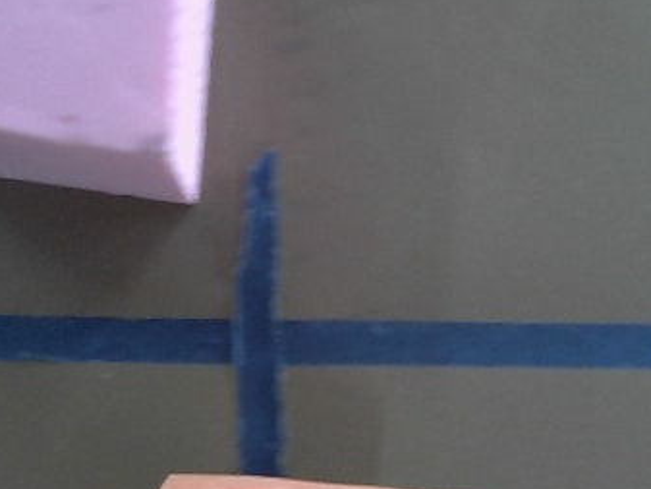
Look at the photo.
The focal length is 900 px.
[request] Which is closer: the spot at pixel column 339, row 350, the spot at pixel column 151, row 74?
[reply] spot at pixel column 151, row 74
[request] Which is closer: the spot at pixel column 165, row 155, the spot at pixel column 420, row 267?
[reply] spot at pixel column 165, row 155
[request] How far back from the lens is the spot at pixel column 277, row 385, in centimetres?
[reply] 19.1
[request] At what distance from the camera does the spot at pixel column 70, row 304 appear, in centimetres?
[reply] 18.8
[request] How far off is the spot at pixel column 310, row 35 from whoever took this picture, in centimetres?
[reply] 19.9
